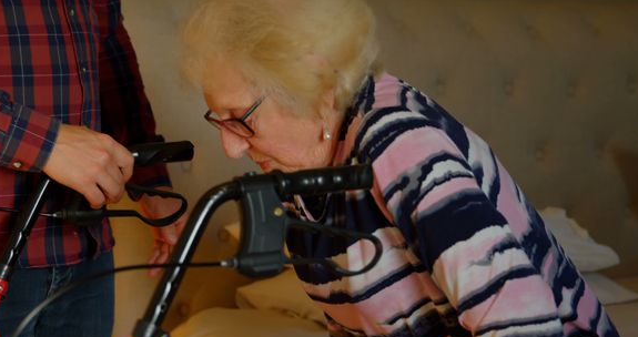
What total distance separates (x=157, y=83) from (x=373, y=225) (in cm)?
110

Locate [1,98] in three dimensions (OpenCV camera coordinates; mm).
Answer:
(-427, -95, 1292)

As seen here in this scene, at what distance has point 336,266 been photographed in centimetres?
102

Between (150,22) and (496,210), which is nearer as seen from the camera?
(496,210)

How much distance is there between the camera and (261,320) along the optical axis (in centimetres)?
210

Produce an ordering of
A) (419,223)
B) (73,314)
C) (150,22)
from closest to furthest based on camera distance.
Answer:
(419,223), (73,314), (150,22)

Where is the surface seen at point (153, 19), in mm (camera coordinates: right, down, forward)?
(-381, -344, 2212)

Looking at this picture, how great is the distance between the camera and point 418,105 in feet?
4.04

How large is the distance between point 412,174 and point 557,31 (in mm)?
1742

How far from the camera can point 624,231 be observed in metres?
2.90

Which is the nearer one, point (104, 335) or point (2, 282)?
point (2, 282)

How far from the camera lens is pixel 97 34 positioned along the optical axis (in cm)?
155

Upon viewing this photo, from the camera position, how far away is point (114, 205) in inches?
85.4

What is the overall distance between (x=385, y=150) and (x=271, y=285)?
112 cm

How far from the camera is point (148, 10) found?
221 centimetres

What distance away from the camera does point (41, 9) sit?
4.61 feet

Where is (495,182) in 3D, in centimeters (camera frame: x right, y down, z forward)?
(23, 2, 126)

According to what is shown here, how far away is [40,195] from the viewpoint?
128 centimetres

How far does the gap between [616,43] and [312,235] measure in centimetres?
179

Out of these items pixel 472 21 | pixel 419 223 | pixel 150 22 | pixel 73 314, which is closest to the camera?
pixel 419 223

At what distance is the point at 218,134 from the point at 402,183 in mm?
1216

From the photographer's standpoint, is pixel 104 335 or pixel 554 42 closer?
pixel 104 335

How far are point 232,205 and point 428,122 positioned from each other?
1.24 metres
